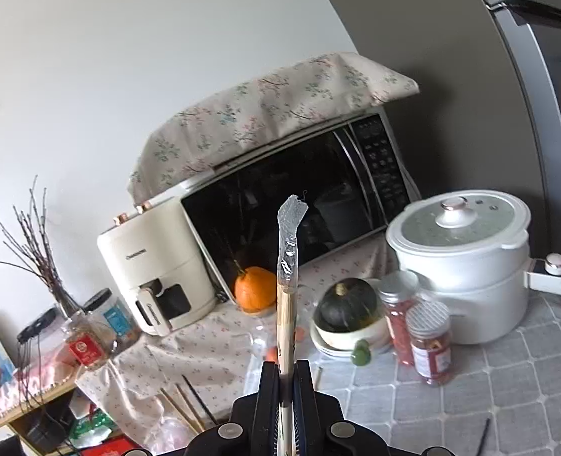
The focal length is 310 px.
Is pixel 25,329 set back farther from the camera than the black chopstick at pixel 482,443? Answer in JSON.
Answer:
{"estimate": true}
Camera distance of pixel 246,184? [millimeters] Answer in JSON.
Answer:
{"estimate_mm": 591}
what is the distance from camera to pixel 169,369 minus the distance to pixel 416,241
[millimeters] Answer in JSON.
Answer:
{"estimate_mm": 259}
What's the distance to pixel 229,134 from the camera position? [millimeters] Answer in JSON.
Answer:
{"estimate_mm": 549}
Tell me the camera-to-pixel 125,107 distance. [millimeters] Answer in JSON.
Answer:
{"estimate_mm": 811}
